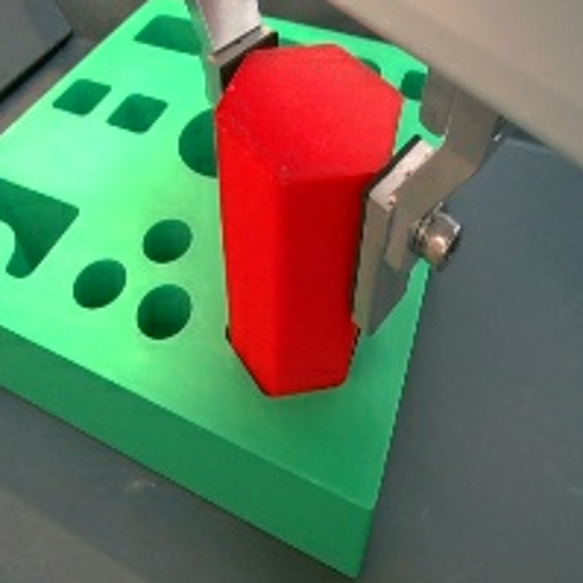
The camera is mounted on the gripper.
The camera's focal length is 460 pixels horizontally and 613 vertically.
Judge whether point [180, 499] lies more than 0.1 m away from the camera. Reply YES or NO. YES
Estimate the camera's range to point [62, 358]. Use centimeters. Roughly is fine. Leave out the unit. 17
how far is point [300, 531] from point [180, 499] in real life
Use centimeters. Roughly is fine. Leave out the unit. 6
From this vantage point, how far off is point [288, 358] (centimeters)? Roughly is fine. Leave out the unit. 15
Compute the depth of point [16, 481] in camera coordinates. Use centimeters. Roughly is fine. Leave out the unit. 20
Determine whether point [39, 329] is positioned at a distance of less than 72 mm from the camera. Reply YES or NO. NO
